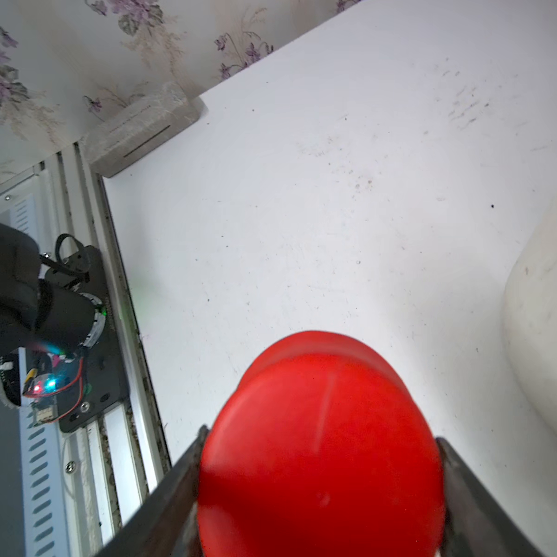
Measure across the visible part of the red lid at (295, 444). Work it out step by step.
Actual size ≈ 6.0 cm
Opposite edges: (206, 444), (435, 444)
Apparent size = 435 - 206 = 229 px
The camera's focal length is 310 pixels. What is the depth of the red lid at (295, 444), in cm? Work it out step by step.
Distance = focal length * actual size / apparent size = 310 * 6.0 / 229 = 8.1 cm
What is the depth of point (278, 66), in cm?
47.7
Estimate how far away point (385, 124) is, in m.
0.394
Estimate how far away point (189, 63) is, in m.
0.500
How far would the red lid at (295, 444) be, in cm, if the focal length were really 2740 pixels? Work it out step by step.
Distance = focal length * actual size / apparent size = 2740 * 6.0 / 229 = 71.8 cm
